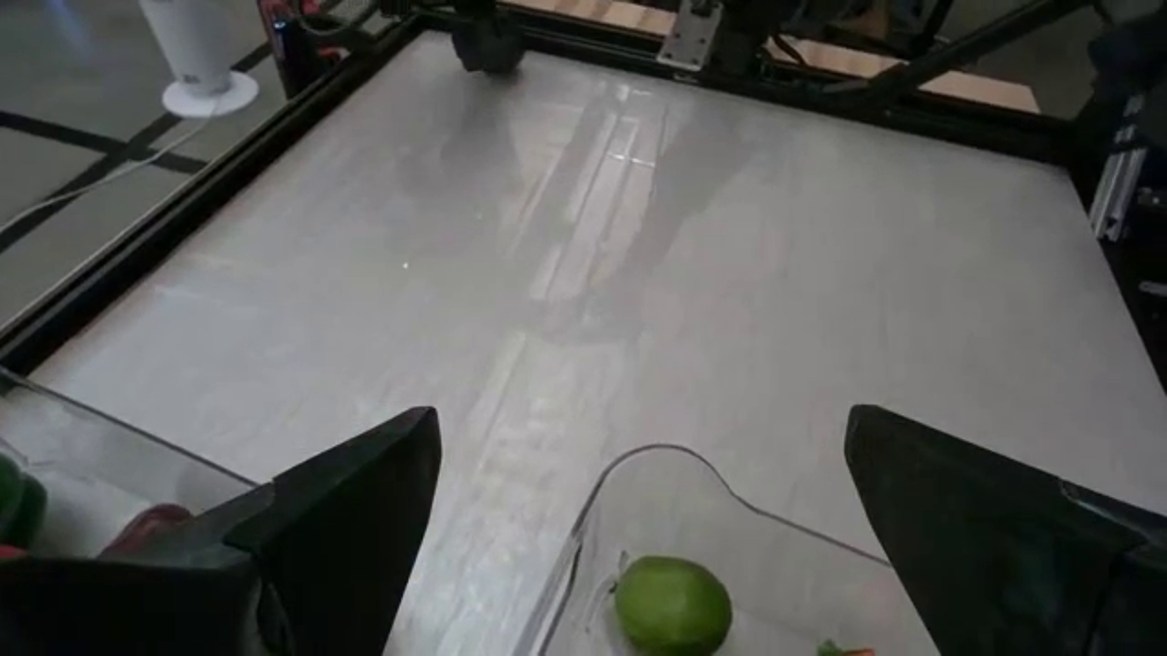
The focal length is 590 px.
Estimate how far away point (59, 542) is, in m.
0.295
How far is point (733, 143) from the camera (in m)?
0.587
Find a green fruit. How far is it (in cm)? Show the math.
Location: (673, 607)
Opposite edges: (615, 605), (730, 605)
Size in the image = 730 - 615 = 115 px
True size ≈ 5.2 cm
Distance from the camera = focal length * true size / size in the image = 590 * 5.2 / 115 = 26.7 cm
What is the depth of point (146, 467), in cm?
32.3
